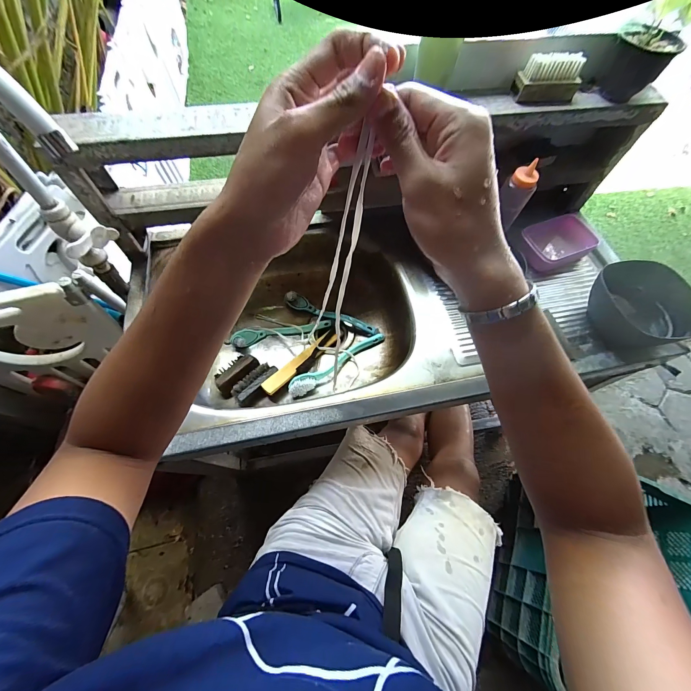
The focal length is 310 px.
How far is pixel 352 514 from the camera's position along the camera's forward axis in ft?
1.695

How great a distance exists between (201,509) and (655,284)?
52.11 inches

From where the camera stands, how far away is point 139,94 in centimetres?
127.7

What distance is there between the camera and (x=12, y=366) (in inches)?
34.61

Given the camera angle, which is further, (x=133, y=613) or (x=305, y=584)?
(x=133, y=613)

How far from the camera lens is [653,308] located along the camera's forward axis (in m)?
0.560

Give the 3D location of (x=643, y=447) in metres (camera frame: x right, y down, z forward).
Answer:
(1.183, 0.403, 1.221)

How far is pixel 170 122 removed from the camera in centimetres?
45.8

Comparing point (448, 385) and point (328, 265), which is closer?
point (448, 385)

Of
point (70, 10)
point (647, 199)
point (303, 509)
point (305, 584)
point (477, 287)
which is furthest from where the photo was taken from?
point (647, 199)

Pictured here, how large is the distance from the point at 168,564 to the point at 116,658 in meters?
1.088

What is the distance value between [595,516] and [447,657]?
1.064 ft

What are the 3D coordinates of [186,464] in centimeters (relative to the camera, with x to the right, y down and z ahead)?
(-52.2, 39.1, 101.3)

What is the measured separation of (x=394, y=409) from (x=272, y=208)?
392 millimetres

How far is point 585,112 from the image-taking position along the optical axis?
525mm

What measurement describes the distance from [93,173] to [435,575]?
2.836 feet

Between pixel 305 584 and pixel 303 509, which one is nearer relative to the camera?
pixel 305 584

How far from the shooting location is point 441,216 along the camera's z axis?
19.4 cm

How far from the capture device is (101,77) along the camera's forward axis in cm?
105.3

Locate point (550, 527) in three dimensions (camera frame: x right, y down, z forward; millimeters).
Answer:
(182, 161, 273)

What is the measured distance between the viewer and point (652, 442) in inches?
48.48

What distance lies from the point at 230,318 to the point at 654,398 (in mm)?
1770

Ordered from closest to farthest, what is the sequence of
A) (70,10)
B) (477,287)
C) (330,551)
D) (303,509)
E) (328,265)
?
(477,287) < (330,551) < (303,509) < (328,265) < (70,10)
